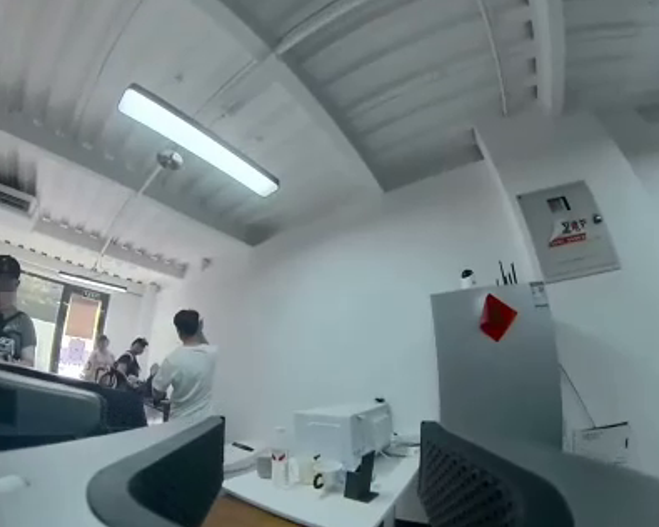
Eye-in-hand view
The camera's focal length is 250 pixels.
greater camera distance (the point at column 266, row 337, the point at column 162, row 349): The point at column 162, row 349
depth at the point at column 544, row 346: 0.78 m
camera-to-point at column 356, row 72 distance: 1.42 m
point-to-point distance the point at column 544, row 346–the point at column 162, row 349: 4.73 m
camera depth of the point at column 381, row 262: 1.92 m
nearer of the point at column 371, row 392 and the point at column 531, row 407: The point at column 531, row 407
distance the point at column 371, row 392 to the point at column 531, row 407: 1.06 m
